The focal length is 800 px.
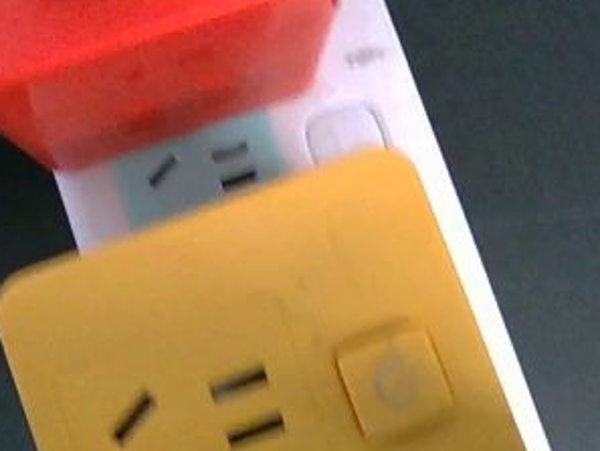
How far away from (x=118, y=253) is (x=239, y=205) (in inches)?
0.66

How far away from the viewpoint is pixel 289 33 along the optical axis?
12.5cm

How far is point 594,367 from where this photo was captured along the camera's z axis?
0.195 metres

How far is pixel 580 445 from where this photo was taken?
0.632 feet

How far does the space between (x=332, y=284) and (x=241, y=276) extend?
0.012m

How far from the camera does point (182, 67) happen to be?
122 millimetres

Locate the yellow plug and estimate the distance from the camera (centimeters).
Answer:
(279, 423), 10.0 centimeters

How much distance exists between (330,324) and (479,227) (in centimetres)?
10.3

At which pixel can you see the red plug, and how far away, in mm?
(144, 7), 106 mm

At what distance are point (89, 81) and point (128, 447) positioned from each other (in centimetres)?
5.2

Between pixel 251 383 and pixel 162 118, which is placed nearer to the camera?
pixel 251 383

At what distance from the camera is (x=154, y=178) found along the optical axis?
162mm

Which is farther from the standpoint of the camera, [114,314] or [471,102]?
[471,102]

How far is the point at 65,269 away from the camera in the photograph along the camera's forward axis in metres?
0.101

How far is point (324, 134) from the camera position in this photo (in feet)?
0.543

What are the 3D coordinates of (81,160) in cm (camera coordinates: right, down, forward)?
(-4.3, -1.3, 15.5)

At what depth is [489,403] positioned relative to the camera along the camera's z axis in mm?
102

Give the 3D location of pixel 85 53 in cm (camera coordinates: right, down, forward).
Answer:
(-2.9, -2.3, 10.5)

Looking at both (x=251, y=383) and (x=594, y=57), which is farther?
(x=594, y=57)
